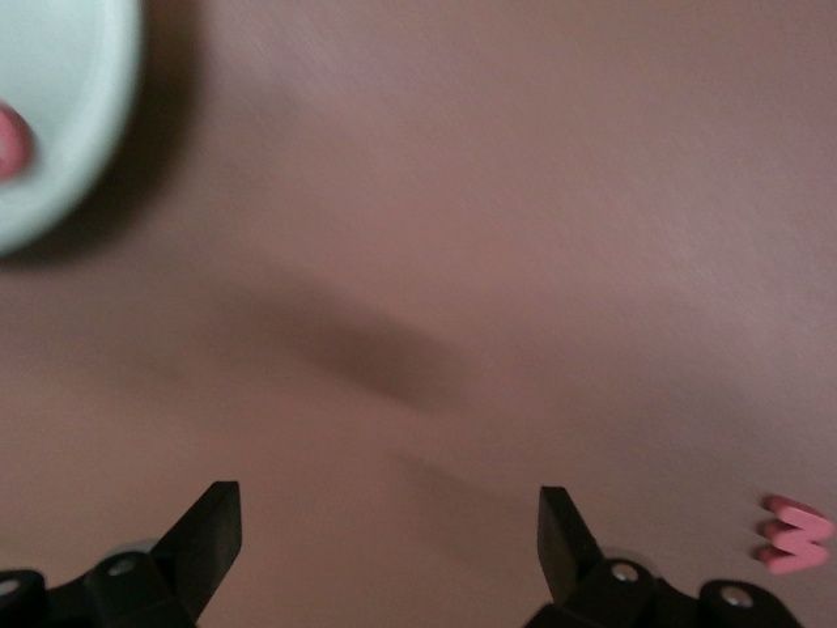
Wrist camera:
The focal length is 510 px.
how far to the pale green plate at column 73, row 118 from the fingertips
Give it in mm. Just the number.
195
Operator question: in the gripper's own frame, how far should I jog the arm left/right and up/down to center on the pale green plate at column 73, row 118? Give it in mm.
129 to the left and 139 up
